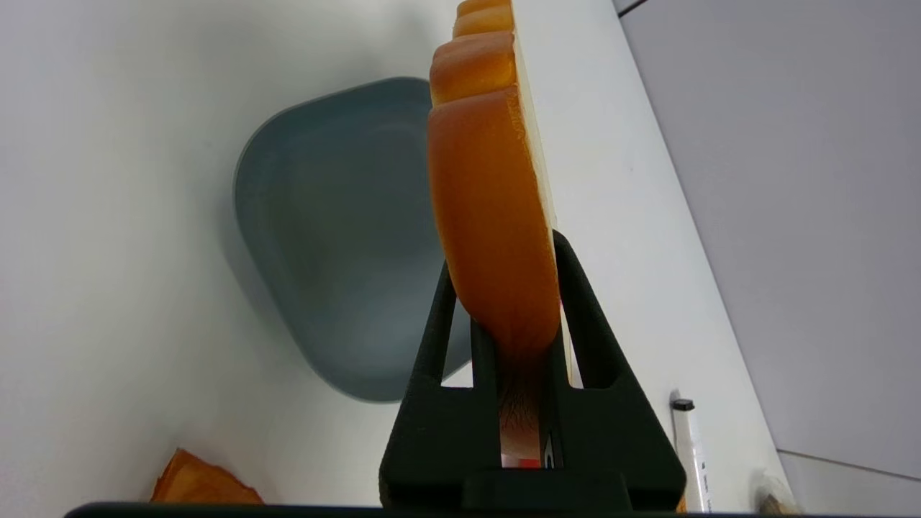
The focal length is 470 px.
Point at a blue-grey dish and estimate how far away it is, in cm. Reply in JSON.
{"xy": [331, 188], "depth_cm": 21.0}
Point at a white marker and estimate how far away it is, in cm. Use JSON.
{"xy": [688, 448], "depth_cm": 33.3}
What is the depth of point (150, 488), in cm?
16.5
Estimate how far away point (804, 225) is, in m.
0.331
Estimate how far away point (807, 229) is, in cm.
33.0
